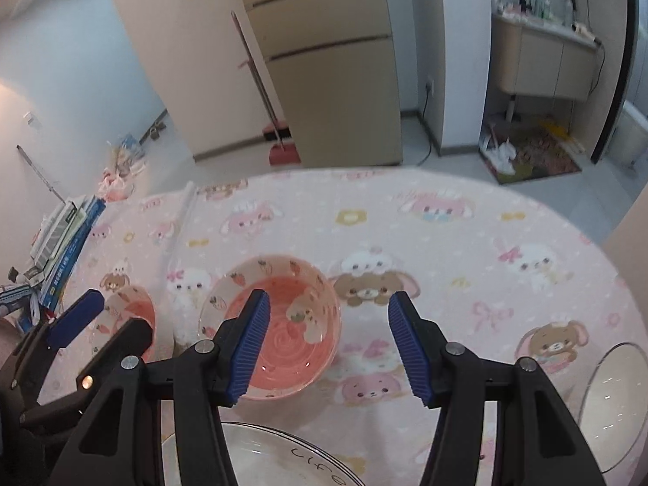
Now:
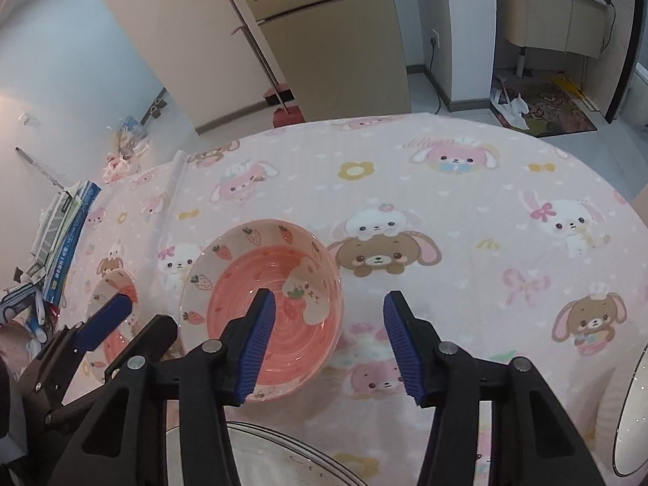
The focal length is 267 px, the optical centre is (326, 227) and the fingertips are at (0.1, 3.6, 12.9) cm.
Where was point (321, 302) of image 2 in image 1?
[319, 325]
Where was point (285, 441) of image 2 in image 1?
[285, 439]
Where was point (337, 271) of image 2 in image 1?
[337, 299]
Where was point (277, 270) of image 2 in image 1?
[283, 297]
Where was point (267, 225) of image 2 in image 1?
[279, 259]
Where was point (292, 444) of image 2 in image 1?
[291, 441]
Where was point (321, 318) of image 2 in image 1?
[319, 338]
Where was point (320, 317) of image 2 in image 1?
[318, 337]
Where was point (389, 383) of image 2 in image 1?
[375, 393]
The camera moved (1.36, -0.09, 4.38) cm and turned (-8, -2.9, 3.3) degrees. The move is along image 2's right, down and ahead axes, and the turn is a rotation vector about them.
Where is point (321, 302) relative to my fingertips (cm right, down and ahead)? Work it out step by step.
Match in image 1: (319, 325)
Lens distortion: too large to triangulate
Estimated depth ≈ 19.4 cm
Right of the camera ≈ -0.4 cm
Down from the camera ≈ 5.6 cm
Offset = (right, down, depth) - fingertips = (-0.4, 5.6, 19.4) - (0.1, 3.6, 12.9) = (-0.5, 2.0, 6.5) cm
If I closed now, would that point be between the fingertips? no
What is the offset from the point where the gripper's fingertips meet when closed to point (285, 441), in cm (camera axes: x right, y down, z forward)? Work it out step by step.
Match in image 1: (285, 439)
Lens distortion: significant, but it mostly cancels in the depth
With the camera's turn undone = (285, 439) rotated by (8, 2.9, -3.3) degrees = (312, 384)
Parallax in y = 384 - 441 = -57 px
Pixels from centre = 384 - 227 = 157 px
Depth = (focal length · move down - pixels from centre · move ahead) / parallax = (267 · (-0.09) - 157 · 4.38) / (-57) = (-24.03 - 687.66) / (-57) = -711.69 / (-57) = 12.5 cm
Right of the camera ≈ -2.6 cm
Down from the camera ≈ 13.4 cm
Offset = (right, down, depth) - fingertips = (-2.6, 13.4, 12.5) - (0.1, 3.6, 12.9) = (-2.7, 9.8, -0.4) cm
If I closed now, would that point be between the fingertips? no
